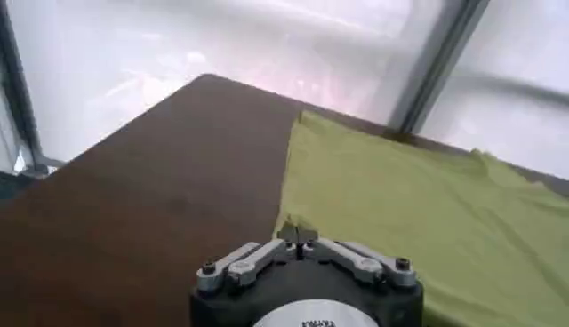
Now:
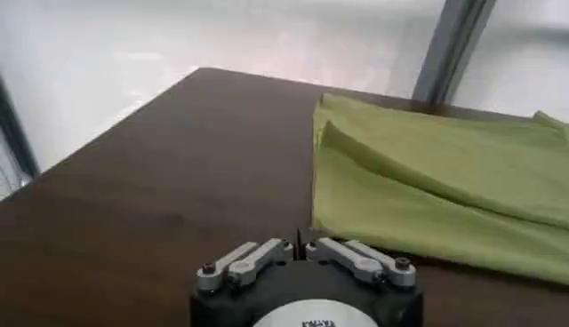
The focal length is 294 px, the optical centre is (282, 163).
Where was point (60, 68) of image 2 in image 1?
[70, 51]
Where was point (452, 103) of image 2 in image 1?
[419, 133]
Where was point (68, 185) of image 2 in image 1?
[92, 168]
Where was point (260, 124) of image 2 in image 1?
[248, 135]
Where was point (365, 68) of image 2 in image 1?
[348, 92]
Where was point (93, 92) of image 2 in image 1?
[98, 77]
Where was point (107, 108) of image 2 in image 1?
[109, 93]
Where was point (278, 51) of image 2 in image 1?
[274, 66]
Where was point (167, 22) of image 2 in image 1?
[177, 25]
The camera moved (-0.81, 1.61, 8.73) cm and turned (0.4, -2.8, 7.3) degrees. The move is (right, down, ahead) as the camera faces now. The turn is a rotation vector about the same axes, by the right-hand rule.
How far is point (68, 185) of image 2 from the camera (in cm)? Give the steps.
Same point in image 1: (92, 168)
Lens distortion: small
Without the rotation = (92, 168) rotated by (-0.4, 2.8, -7.3) degrees = (114, 192)
Parallax in x = 114 - 68 = 46 px
Pixels from centre = 114 - 282 = -168 px
Depth = (focal length * move right - pixels from centre * move ahead) / parallax = (294 * (-0.81) - (-168) * 8.73) / 46 = (-238.14 - (-1466.64)) / 46 = 1228.5 / 46 = 26.7 cm
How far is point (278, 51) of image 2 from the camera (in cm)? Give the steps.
Same point in image 1: (274, 66)
Lens distortion: small
Without the rotation = (274, 66) rotated by (-0.4, 2.8, -7.3) degrees = (276, 69)
Parallax in y = 69 - 51 = 18 px
Pixels from centre = 69 - 163 = -94 px
Depth = (focal length * move down - pixels from centre * move ahead) / parallax = (294 * 1.61 - (-94) * 8.73) / 18 = (473.34 - (-820.62)) / 18 = 1293.96 / 18 = 71.9 cm
